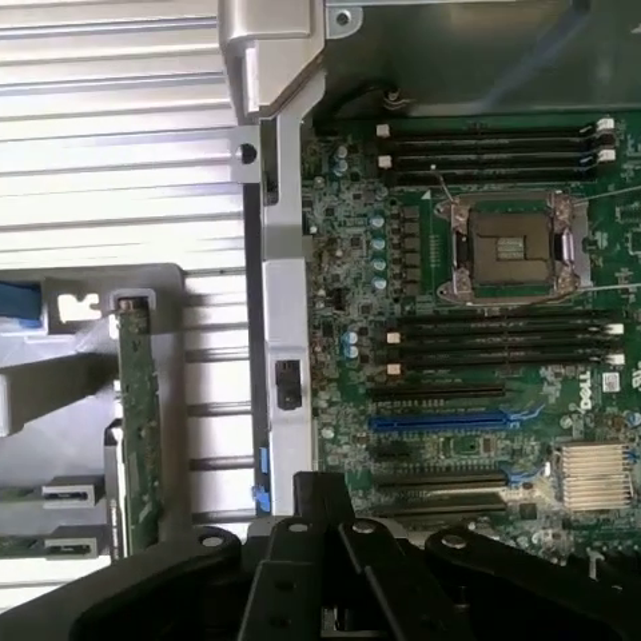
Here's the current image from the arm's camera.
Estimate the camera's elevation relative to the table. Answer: 38.1 centimetres
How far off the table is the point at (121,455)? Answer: 8.2 centimetres
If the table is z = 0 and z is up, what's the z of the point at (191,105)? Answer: 0.0 centimetres
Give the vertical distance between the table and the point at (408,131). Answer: 2.2 centimetres
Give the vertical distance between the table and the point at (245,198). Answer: 1.6 centimetres
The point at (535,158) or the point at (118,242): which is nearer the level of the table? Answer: The point at (118,242)
